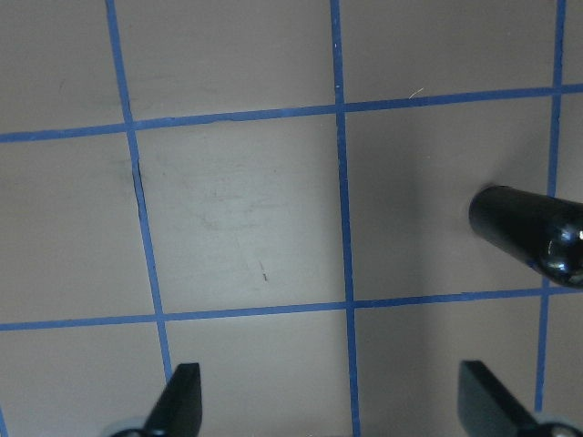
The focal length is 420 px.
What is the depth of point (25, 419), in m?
0.568
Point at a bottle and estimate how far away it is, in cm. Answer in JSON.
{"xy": [537, 228], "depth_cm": 38.3}
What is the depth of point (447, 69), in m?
0.464
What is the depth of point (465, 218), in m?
0.501
